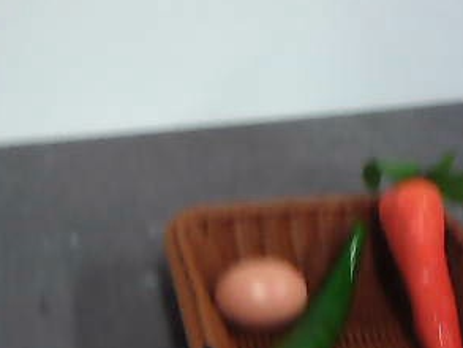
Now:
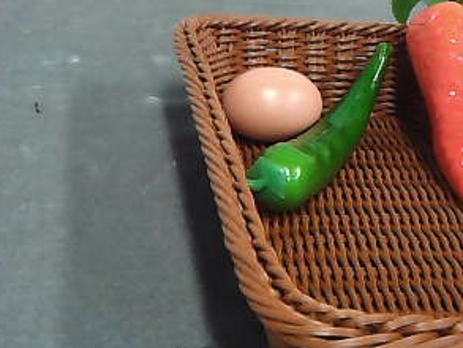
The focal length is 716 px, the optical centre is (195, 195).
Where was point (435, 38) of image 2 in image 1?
[405, 219]
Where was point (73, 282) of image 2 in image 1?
out of view
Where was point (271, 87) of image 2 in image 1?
[258, 280]
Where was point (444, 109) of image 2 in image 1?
[420, 290]
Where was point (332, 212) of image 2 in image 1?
out of view
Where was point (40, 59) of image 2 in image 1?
[42, 244]
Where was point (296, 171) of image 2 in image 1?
out of view
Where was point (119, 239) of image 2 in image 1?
out of view
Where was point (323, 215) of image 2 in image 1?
out of view
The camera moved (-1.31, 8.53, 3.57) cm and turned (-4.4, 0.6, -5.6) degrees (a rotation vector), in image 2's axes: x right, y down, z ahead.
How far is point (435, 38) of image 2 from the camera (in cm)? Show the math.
In image 1: (405, 219)
Lens distortion: small
With the camera's turn undone = (405, 219) rotated by (4.4, -0.6, 5.6) degrees = (396, 184)
Shift in y = 184 − 38 = 146 px
Pixels from centre = 184 − 195 = -11 px
Depth = (focal length × move down − pixels from centre × move ahead) ÷ shift = (716 × 8.53 − (-11) × 3.57) ÷ 146 = (6107.48 − (-39.27)) ÷ 146 = 6146.75 ÷ 146 = 42.1 cm
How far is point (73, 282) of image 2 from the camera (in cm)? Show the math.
In image 1: out of view, so can't triangulate
Depth by eye ≈ 32.8 cm
